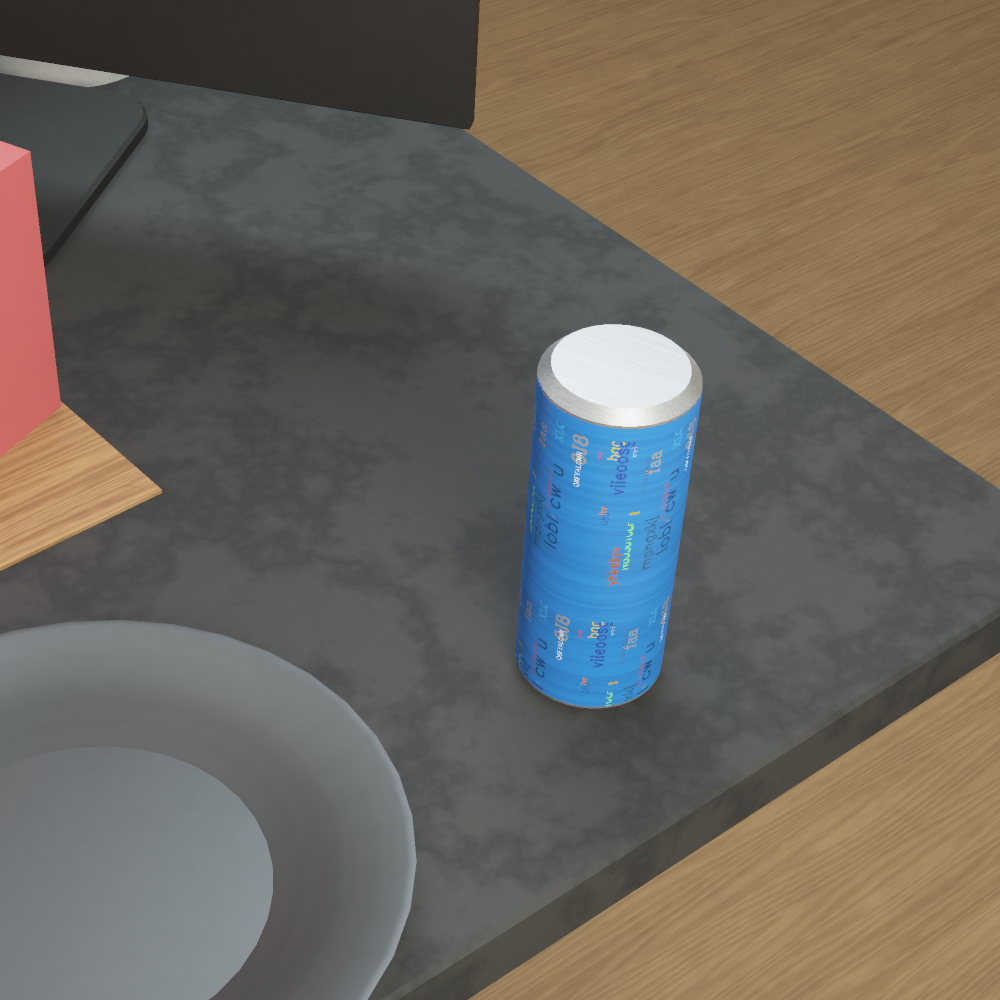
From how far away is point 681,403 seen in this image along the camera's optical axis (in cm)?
60.4

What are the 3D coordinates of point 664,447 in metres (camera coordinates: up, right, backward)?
(0.017, 0.052, -0.607)

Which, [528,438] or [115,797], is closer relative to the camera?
[115,797]

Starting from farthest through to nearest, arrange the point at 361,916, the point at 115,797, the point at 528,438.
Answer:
the point at 528,438
the point at 115,797
the point at 361,916

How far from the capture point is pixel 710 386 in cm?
83.3

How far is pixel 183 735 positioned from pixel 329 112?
0.44 metres

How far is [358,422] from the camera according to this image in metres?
0.80

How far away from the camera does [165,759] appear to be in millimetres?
650

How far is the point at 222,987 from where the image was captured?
22.92 inches

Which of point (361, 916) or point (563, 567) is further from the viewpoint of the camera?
point (563, 567)

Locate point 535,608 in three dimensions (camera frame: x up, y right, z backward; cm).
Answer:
(-3.7, 1.2, -66.3)

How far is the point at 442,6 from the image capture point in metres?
0.82

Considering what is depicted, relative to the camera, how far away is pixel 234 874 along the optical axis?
24.21 inches

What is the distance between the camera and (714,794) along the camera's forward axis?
2.158 feet

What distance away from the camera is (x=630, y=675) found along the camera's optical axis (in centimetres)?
67.2

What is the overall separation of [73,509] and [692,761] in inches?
10.26

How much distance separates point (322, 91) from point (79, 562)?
253 mm

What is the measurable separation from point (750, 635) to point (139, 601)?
0.23 meters

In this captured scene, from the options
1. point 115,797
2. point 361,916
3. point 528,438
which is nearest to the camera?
point 361,916

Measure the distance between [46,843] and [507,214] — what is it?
0.42 meters

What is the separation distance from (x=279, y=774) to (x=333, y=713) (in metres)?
0.03

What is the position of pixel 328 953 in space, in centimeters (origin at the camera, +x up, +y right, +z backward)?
(-13.7, -5.2, -58.2)
